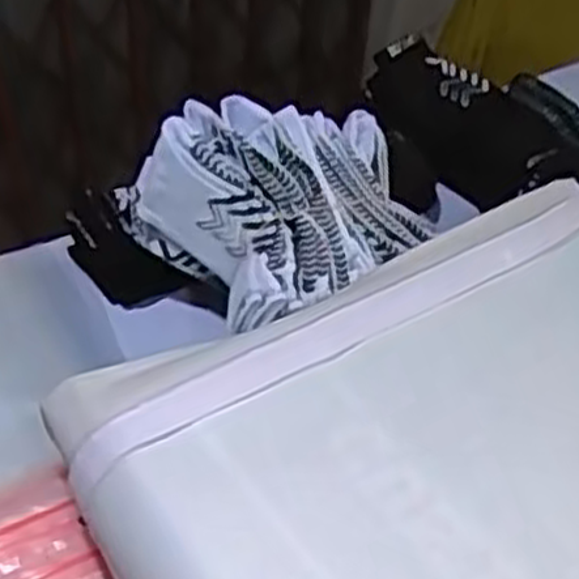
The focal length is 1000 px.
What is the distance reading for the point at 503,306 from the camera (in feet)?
2.26

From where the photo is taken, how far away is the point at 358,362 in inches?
25.57

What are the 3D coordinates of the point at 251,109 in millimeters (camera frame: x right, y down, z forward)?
(-29, -135, 757)

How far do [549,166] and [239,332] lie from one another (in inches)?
13.04

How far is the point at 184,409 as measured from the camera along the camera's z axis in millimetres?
619

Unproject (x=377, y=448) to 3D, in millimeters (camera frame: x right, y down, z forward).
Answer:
(54, 98, 610)

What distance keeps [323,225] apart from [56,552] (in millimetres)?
296

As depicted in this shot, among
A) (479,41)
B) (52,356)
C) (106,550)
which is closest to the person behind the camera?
(106,550)

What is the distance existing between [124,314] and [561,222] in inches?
14.04

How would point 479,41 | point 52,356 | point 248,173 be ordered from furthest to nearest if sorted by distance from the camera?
point 479,41, point 52,356, point 248,173

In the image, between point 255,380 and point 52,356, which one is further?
point 52,356

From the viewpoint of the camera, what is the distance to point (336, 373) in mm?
643

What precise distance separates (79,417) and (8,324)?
21.4 cm

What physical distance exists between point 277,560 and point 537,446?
0.595ft

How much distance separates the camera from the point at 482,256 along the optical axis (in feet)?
2.37

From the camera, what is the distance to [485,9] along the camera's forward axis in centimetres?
143.2

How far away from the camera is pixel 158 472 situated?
59.4cm

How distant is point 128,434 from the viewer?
23.91 inches

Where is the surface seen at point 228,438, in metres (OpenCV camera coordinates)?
(-0.038, 0.092, 0.612)

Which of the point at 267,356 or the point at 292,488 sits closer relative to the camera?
the point at 292,488

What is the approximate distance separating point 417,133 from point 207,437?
46.0cm

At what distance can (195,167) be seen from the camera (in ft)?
2.39
